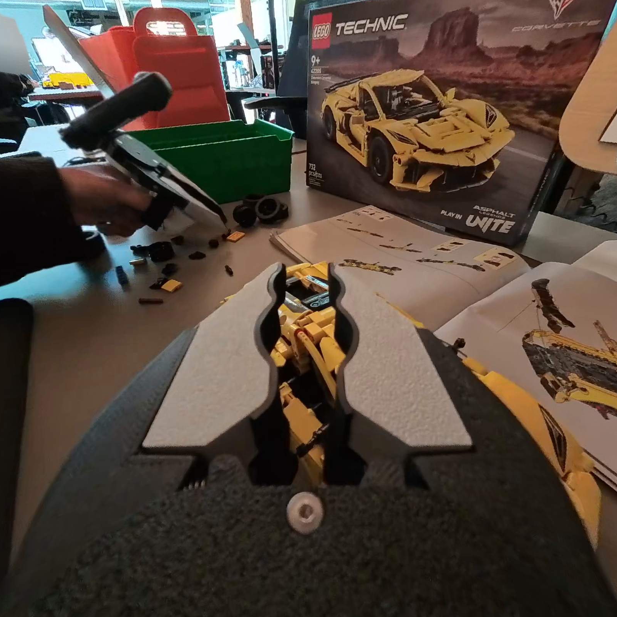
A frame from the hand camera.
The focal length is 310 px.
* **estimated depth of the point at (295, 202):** 55cm.
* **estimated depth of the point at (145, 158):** 36cm.
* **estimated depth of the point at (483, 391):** 7cm.
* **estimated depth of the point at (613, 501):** 18cm.
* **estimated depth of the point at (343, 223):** 46cm.
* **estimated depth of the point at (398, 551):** 5cm.
